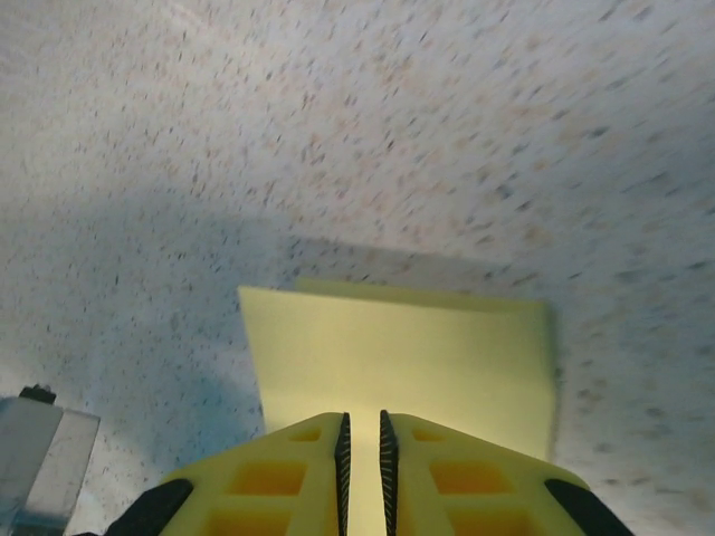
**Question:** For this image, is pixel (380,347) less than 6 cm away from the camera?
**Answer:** No

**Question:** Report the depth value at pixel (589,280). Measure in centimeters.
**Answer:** Somewhere near 11 cm.

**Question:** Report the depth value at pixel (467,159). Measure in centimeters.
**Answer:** I'd say 14 cm.

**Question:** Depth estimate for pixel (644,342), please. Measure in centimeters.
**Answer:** It's 11 cm away.

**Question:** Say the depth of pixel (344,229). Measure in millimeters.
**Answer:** About 161 mm.

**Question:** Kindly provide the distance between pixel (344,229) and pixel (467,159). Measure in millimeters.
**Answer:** roughly 50 mm

